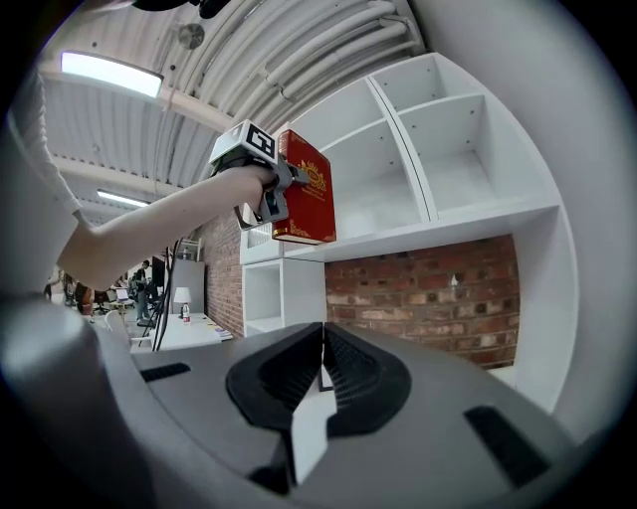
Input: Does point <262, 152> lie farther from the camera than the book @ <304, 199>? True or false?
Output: false
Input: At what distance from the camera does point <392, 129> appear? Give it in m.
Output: approximately 0.30 meters
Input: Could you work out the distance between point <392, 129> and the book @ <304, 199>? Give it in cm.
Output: approximately 29 centimeters
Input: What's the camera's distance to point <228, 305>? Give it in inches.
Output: approximately 57 inches
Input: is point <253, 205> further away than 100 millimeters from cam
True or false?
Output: true
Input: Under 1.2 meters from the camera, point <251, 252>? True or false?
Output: true
